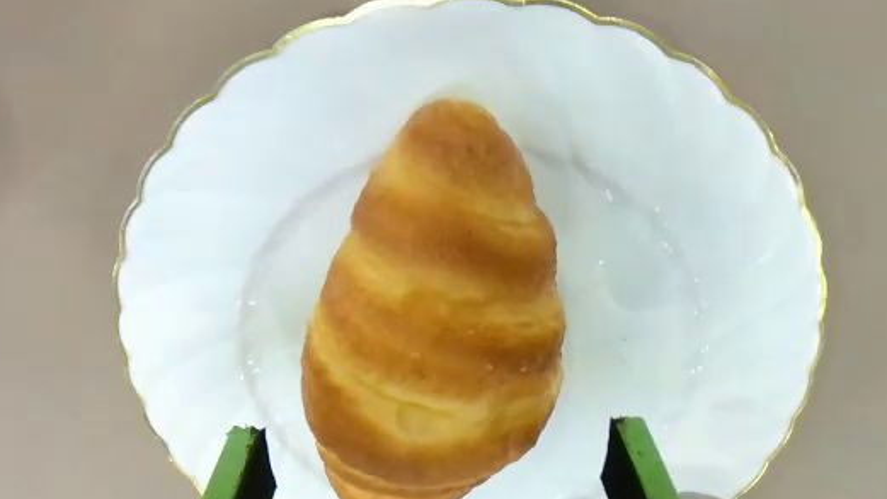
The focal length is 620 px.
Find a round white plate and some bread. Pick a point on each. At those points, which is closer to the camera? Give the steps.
Round white plate: pixel (680, 259), depth ≈ 15.8 cm
Bread: pixel (433, 319), depth ≈ 13.4 cm
Depths: 13.4 < 15.8
Answer: bread
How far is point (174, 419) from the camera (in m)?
0.20
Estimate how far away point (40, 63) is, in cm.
15.9
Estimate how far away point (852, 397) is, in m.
0.19
